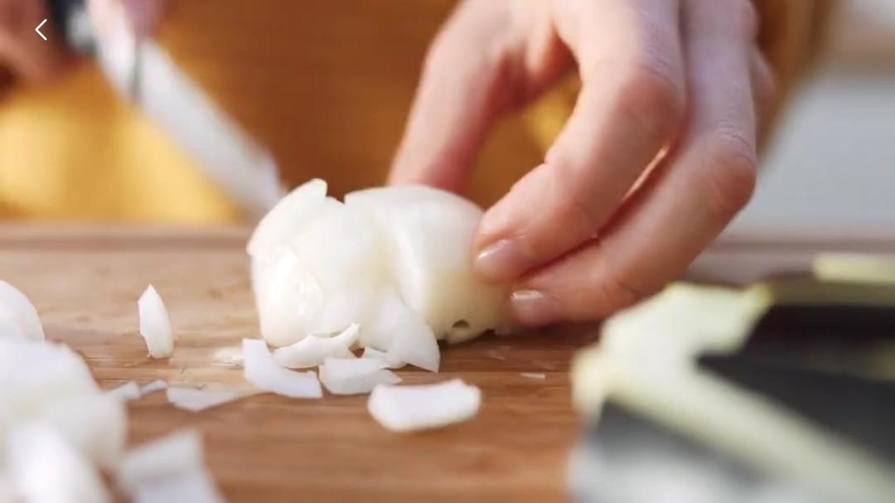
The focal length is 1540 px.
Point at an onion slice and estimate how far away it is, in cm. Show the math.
Position in the image: (423, 404)
Edge pixels: (367, 409), (481, 400)
Size in the image = √((481 - 367)² + (409 - 400)²) = 114 px
Real size ≈ 2.7 cm
Depth = focal length · real size / size in the image = 1540 · 2.7 / 114 = 36.5 cm
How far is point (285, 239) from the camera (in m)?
0.422
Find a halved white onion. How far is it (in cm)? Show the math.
Position in the image: (373, 271)
Edge pixels: (252, 257), (505, 289)
Size in the image = √((505 - 252)² + (289 - 257)²) = 255 px
Real size ≈ 6.9 cm
Depth = focal length · real size / size in the image = 1540 · 6.9 / 255 = 41.7 cm
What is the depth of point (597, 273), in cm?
41.7
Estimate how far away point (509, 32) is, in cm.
48.9
